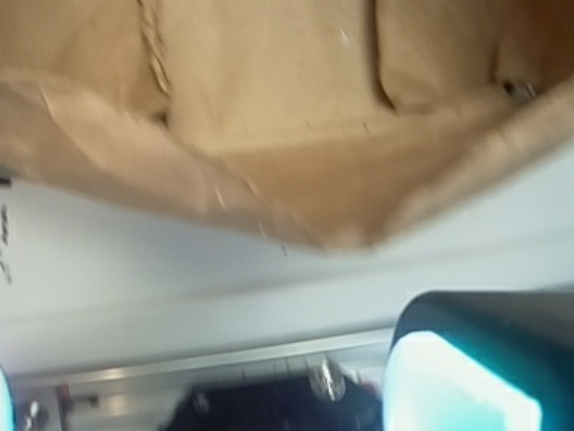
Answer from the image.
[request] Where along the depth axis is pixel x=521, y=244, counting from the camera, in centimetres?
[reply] about 28.0 centimetres
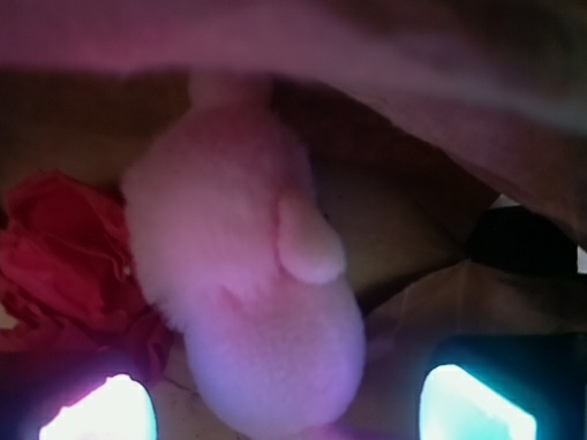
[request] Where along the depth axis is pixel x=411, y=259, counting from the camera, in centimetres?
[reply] about 10.3 centimetres
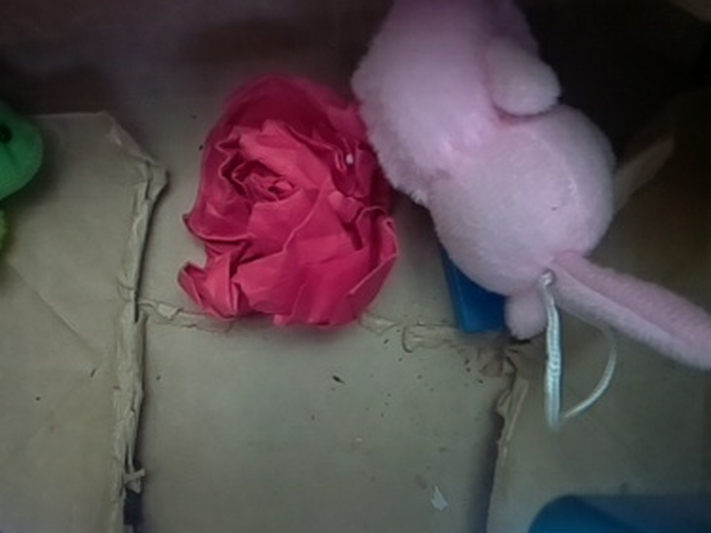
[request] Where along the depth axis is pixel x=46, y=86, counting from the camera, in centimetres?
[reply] about 17.3 centimetres
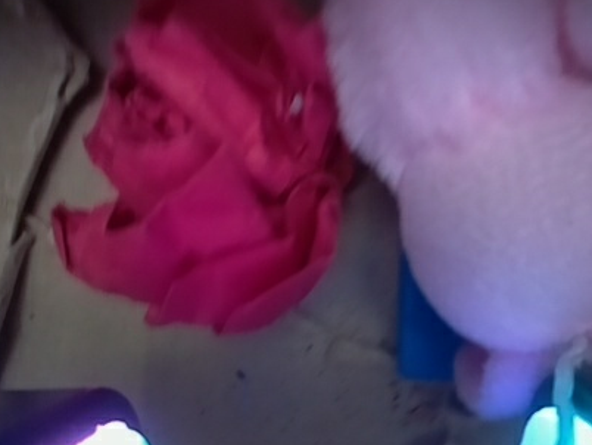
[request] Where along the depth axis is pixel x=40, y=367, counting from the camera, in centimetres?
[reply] about 11.6 centimetres
